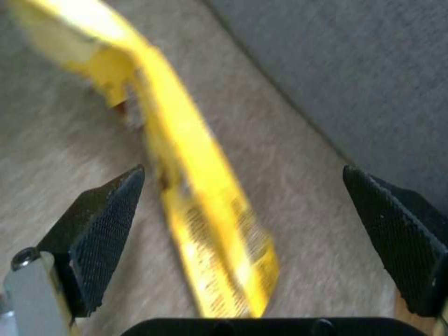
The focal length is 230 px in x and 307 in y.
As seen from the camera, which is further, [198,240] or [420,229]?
[198,240]

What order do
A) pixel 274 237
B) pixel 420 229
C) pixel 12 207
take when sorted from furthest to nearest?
1. pixel 274 237
2. pixel 12 207
3. pixel 420 229

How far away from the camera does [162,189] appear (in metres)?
0.158

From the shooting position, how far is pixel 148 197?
0.513 feet

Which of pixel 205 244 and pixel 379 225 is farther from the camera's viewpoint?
pixel 205 244

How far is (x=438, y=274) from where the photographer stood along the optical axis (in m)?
0.068

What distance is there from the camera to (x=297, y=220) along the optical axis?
0.203 meters

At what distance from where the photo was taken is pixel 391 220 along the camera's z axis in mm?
86

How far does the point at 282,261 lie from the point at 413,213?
121mm

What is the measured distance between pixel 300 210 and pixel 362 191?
10.7 cm

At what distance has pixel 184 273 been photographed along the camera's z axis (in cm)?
15.2

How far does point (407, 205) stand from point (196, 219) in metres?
0.110

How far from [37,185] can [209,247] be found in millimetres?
105

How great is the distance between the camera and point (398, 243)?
82 mm

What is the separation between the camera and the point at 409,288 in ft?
0.254

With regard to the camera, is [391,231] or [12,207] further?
[12,207]

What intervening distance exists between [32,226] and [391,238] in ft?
0.575

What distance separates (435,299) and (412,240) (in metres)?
0.014

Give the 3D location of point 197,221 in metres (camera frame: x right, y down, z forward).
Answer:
(-0.017, 0.027, 0.149)

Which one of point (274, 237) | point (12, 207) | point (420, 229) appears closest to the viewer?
point (420, 229)

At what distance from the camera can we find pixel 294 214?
0.666 ft

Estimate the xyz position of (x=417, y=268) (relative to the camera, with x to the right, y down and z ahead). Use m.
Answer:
(0.065, 0.026, 0.074)

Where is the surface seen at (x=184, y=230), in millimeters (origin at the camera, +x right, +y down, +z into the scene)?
(-26, 32, 149)
